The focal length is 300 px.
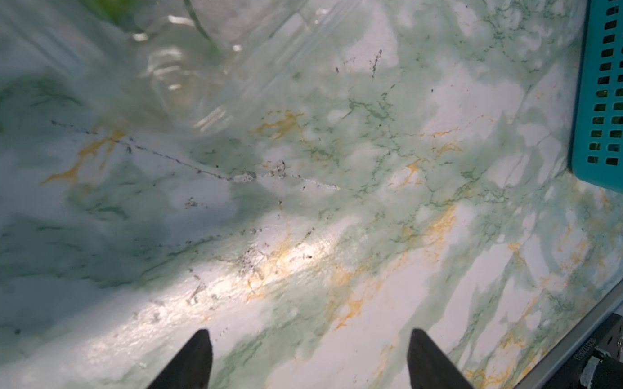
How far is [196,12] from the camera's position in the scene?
11.3cm

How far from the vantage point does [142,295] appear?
0.12 m

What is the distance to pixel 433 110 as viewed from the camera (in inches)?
7.46

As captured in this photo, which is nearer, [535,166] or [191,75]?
[191,75]

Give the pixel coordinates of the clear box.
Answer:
[186, 75]

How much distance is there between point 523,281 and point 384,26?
0.827ft

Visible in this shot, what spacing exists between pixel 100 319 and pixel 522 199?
298mm

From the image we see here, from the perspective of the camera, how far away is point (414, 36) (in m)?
0.17

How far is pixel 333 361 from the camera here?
0.18m

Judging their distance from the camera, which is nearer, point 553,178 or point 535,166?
point 535,166

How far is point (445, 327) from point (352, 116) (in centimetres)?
16.7

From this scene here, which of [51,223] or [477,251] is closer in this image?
[51,223]

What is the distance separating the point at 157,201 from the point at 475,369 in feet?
0.91

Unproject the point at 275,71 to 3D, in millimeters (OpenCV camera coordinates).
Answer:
(-16, -53, 133)

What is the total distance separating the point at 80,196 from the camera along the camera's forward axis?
10.5 cm

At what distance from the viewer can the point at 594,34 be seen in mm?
264

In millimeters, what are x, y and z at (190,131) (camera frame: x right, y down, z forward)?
(-49, -24, 120)

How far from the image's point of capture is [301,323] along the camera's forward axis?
16.3 centimetres
